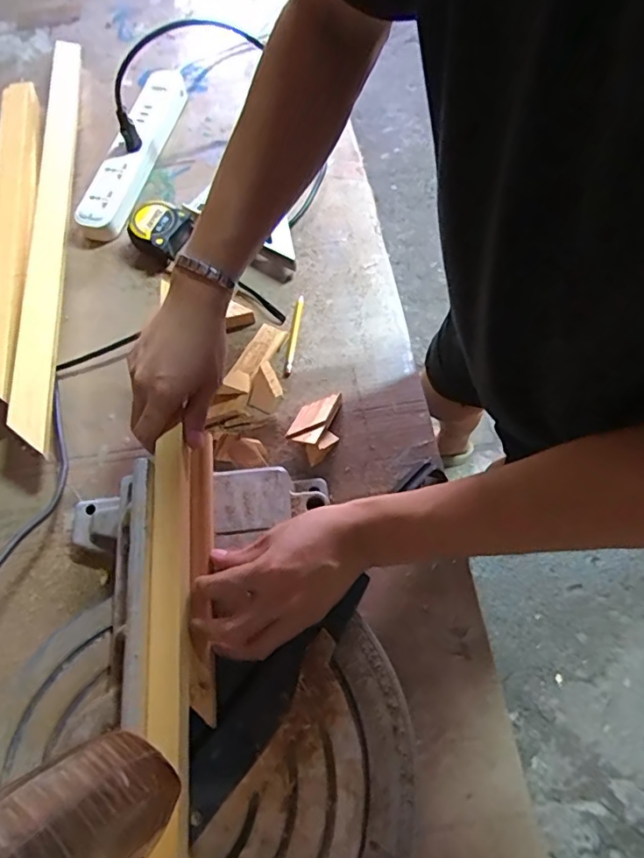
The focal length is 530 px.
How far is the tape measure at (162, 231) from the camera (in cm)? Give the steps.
Opposite edges: (131, 215), (186, 242)
True size across the line of sight ≈ 7.8 cm
Size in the image = √((186 - 131)² + (242 - 215)²) = 61 px
Distance from the camera = focal length · true size / size in the image = 530 · 7.8 / 61 = 67.8 cm
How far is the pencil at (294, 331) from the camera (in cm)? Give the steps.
Opposite edges: (300, 295), (286, 377)
True size across the line of sight ≈ 9.9 cm
Size in the image = √((300 - 286)² + (377 - 295)²) = 83 px
Distance from the camera = focal length · true size / size in the image = 530 · 9.9 / 83 = 63.2 cm
